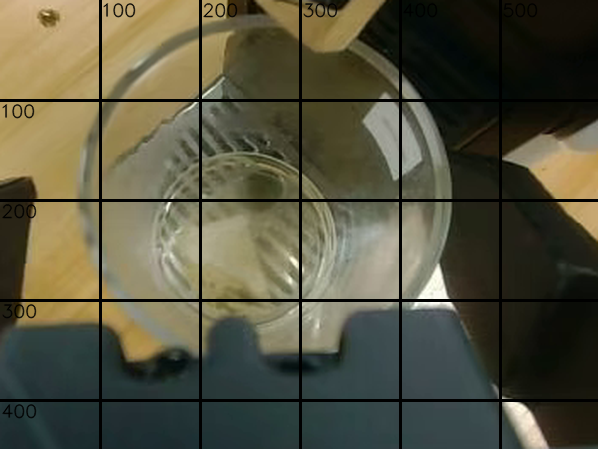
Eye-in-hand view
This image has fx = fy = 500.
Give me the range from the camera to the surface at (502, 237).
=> 94 millimeters
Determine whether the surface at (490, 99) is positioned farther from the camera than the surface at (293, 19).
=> yes
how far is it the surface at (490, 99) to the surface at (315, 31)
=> 52 millimeters
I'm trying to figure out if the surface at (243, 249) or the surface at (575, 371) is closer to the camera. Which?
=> the surface at (575, 371)
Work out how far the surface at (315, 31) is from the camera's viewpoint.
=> 66 millimeters
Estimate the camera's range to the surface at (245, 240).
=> 165 millimeters
